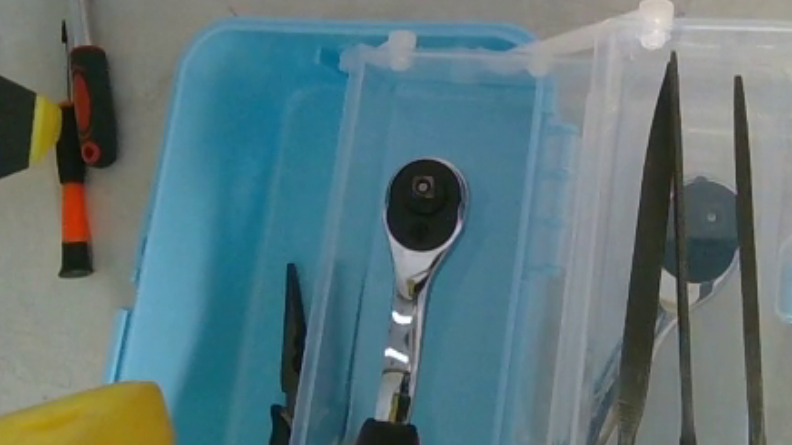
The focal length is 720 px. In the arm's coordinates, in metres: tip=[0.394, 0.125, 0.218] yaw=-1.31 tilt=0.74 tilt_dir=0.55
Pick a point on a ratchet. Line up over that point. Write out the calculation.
Ratchet: at (411, 291)
Spot straight below the gripper: (616, 355)
Error right in the image ≈ -0.054 m
Error up in the image ≈ 0.023 m
Image right, in the arm's axes = (cos(yaw), sin(yaw)) = (cos(-1.31), sin(-1.31)) = (0.258, -0.966)
Image up, in the arm's axes = (-sin(yaw), cos(yaw)) = (0.966, 0.258)
Move = error right * image right + error up * image up = -0.054 * (0.258, -0.966) + 0.023 * (0.966, 0.258) = (0.008, 0.058) m
Goal = tip + move = (0.394, 0.125) + (0.008, 0.058) = (0.402, 0.183) m
Length of the move = sqrt(0.008^2 + 0.058^2) = 0.059 m
Lined up before the move (within 0.02 m)? 0.059 >= 0.02, so no
